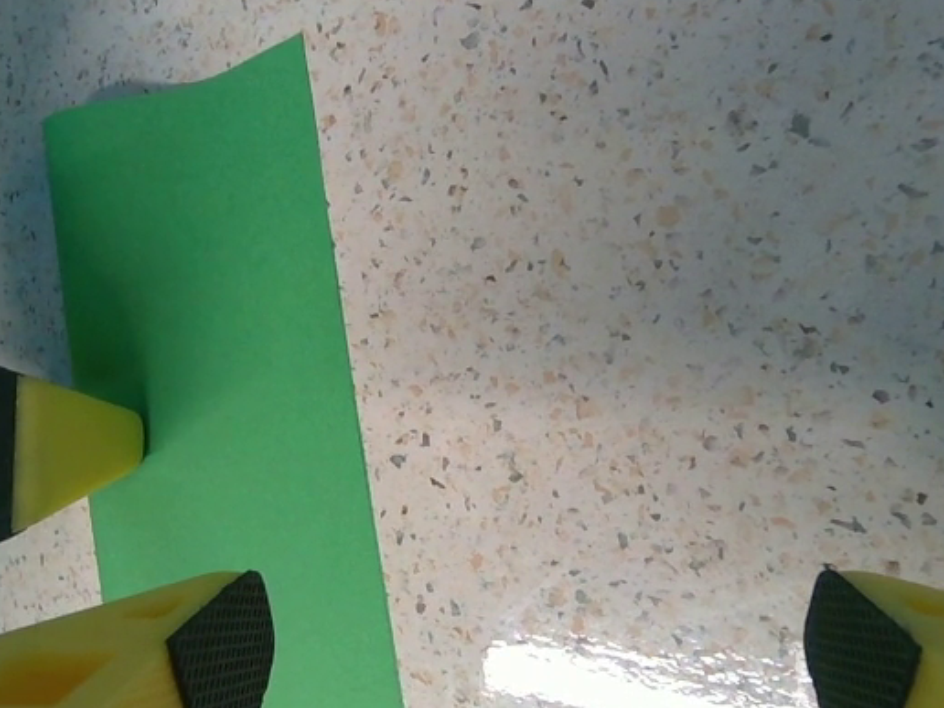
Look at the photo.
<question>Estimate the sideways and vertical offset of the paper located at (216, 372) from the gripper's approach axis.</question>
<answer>8.8 centimetres to the left; 2.3 centimetres down</answer>
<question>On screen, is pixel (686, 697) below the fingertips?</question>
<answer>Yes</answer>
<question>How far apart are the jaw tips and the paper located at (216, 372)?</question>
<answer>Around 14.0 centimetres</answer>
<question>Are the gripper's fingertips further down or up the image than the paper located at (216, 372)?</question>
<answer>Down</answer>
